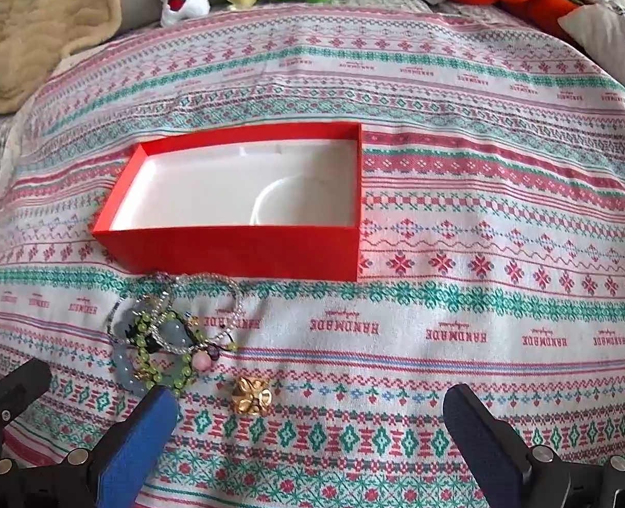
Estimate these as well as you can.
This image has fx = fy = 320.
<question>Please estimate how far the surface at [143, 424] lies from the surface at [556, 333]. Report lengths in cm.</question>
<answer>Close to 24.3 cm.</answer>
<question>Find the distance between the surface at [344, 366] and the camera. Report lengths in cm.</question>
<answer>Depth: 17.6 cm.</answer>
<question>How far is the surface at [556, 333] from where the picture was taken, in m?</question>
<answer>0.169 m or so.</answer>
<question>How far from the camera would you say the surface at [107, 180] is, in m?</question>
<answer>Close to 0.270 m.</answer>
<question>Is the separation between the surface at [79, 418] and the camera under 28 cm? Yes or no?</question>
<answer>yes</answer>
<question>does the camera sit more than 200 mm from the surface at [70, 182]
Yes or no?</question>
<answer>yes</answer>
